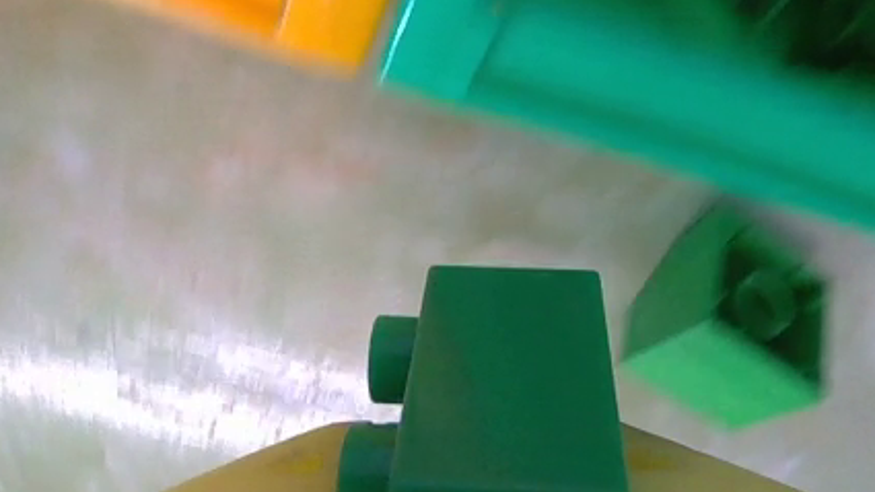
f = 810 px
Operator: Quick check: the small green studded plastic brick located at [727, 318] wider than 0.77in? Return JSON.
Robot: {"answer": true}
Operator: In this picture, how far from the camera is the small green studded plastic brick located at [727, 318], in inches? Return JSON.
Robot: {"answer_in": 6.5}
